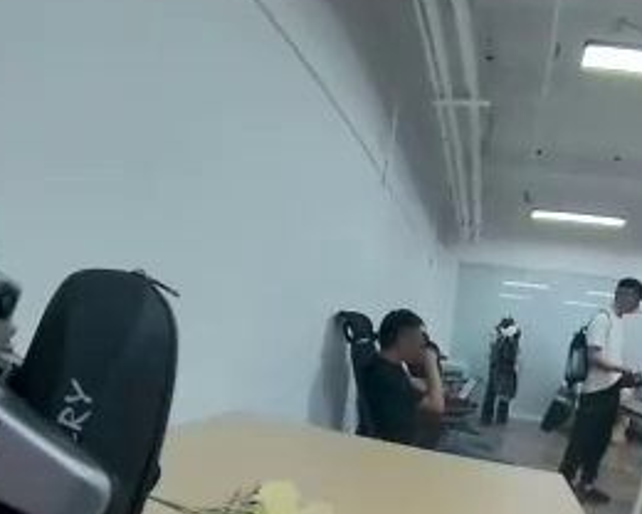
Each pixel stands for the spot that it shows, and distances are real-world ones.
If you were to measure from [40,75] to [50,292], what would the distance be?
0.431 m

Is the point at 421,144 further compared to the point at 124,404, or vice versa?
the point at 421,144

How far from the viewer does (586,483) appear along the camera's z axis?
2.178m

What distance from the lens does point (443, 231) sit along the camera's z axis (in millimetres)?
5238

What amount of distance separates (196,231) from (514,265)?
16.780ft

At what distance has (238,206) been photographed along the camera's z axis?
1.216 m

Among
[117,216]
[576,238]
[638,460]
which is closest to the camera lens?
[117,216]

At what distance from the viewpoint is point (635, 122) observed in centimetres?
343.8

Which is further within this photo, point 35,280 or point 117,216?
point 117,216

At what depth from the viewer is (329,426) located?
189.4 centimetres

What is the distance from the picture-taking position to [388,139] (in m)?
2.732

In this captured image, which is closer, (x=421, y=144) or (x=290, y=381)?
(x=290, y=381)

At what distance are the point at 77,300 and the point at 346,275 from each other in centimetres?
194.0

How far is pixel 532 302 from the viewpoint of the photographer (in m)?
4.850

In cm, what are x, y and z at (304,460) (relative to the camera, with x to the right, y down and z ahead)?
(-3.7, 45.2, 74.8)

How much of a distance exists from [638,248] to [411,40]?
419.0 centimetres

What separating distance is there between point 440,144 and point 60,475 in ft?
14.423

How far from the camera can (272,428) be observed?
3.214 ft

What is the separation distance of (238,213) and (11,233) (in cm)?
70.3

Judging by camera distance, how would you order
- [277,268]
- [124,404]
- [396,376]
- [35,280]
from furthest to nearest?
[396,376] > [277,268] > [35,280] > [124,404]

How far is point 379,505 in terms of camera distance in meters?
0.554

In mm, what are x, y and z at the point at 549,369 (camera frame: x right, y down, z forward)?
(3168, 1394, 4501)

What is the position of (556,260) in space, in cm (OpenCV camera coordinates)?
(330.9, -9.2, 486.0)
